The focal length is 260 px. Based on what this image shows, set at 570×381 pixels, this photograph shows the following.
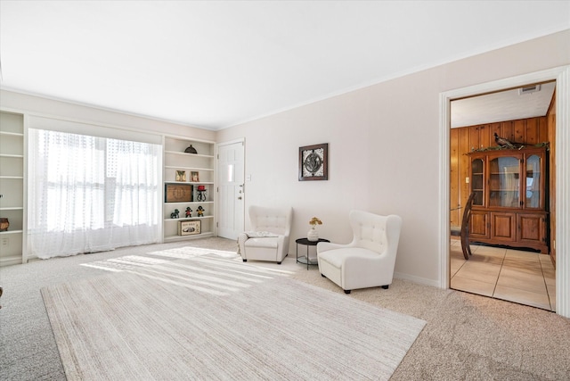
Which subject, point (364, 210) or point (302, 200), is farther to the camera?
point (302, 200)

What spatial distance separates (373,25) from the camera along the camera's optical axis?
8.02ft

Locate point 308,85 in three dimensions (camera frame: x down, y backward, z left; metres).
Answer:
(-1.55, -3.88, -0.35)

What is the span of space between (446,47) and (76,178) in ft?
19.1

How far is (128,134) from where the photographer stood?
17.3ft

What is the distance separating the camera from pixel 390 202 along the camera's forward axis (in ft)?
11.5

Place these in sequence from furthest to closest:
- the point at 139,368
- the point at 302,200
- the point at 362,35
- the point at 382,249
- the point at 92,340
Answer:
the point at 302,200, the point at 382,249, the point at 362,35, the point at 92,340, the point at 139,368

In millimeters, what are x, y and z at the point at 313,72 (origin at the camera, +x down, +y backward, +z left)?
(-1549, -3461, -381)

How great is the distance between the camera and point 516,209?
5.20 meters

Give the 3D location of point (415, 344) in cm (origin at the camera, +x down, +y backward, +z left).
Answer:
(115, -196, -97)

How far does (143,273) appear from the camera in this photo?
11.8 feet

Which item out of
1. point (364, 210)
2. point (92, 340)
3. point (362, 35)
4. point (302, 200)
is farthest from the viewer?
point (302, 200)

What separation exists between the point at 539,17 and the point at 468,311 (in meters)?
2.75

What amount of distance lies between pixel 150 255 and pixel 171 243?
3.54 ft

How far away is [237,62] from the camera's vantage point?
3152 mm

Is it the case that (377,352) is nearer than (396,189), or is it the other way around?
(377,352)

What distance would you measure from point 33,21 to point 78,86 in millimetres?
1715

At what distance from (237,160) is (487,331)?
501 centimetres

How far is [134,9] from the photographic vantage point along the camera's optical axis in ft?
7.28

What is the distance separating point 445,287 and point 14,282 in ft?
17.2

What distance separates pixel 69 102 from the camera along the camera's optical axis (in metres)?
4.55

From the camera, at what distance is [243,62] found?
10.4 ft
